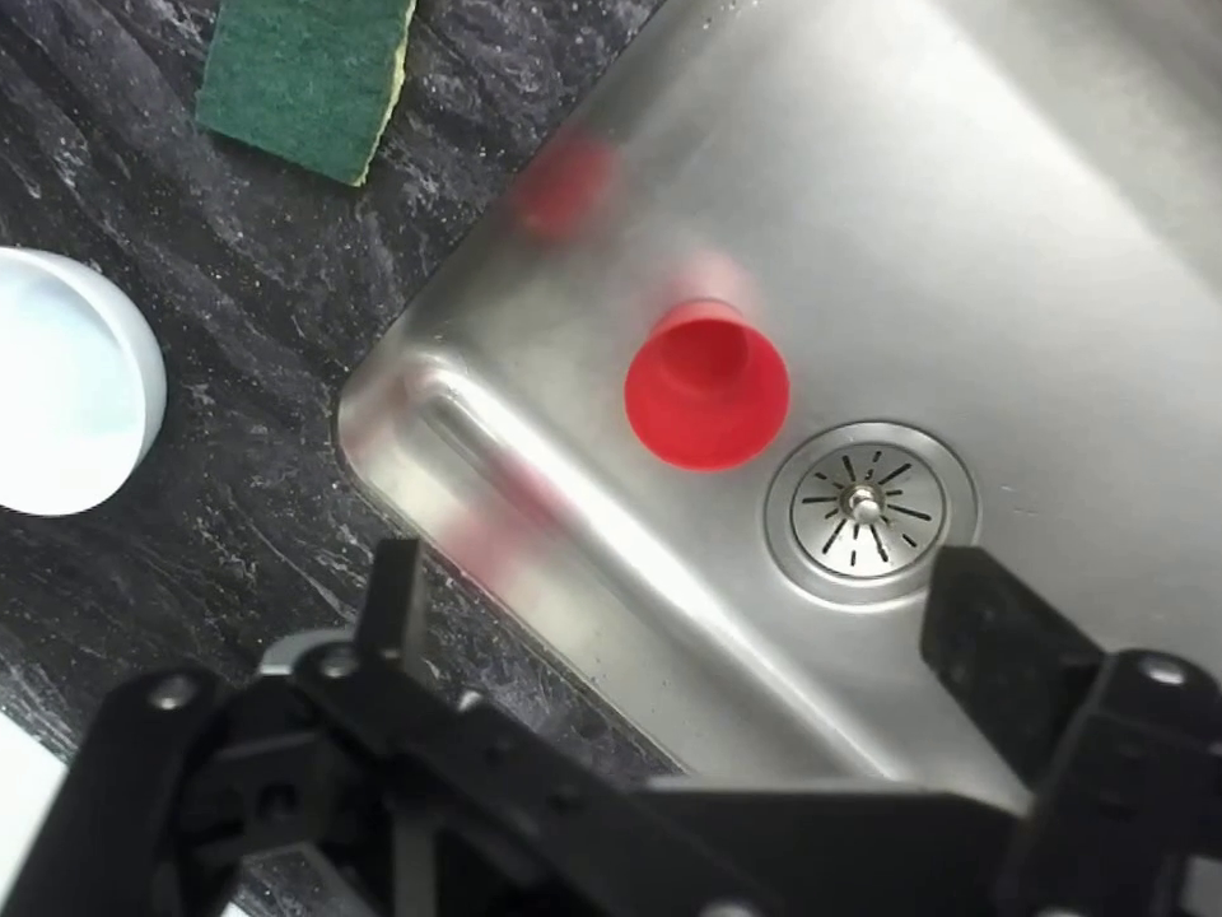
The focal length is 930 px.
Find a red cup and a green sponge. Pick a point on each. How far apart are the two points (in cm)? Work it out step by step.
Red cup: pixel (708, 383), depth ≈ 52.4 cm
Green sponge: pixel (307, 55), depth ≈ 35.1 cm
Gap across the image ≈ 21.7 cm
Depth gap = 52.4 - 35.1 = 17.3 cm
Total distance = sqrt(gap across the image^2 + depth gap^2) = sqrt(21.7^2 + 17.3^2) = 27.8 cm
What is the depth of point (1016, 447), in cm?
50.9
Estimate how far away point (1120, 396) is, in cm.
48.6
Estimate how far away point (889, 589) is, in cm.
55.8
